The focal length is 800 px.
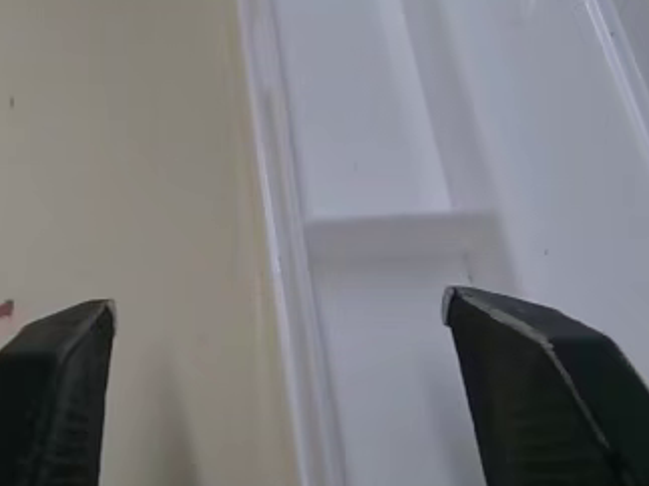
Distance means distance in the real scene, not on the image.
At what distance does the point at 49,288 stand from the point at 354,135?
0.071m

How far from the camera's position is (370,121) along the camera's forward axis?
0.172 metres

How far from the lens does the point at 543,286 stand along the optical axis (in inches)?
6.42

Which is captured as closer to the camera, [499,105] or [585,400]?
[585,400]

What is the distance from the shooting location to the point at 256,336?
0.473 ft

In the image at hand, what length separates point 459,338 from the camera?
0.109 m

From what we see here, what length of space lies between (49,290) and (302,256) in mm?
48

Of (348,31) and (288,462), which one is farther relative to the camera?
(348,31)

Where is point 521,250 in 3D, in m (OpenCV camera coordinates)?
(0.039, 0.001, 0.166)

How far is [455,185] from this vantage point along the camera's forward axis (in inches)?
6.66

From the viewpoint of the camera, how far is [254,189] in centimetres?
15.8

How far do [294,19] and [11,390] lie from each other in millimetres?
130

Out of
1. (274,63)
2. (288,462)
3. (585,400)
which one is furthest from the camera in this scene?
(274,63)

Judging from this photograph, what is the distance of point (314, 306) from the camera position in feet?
0.488

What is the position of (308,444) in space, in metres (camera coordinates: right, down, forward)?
(-0.003, 0.035, 0.137)

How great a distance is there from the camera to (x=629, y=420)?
0.235 ft

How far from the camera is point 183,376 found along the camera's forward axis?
0.455 feet

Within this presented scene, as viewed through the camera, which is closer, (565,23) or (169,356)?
(169,356)

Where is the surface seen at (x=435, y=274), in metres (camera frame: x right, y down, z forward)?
(0.021, 0.006, 0.159)

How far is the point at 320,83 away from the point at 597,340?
10.6cm

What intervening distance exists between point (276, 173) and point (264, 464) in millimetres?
58

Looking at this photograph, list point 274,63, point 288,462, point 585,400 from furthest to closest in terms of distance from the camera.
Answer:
point 274,63 > point 288,462 > point 585,400

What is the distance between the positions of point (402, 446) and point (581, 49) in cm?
10.6
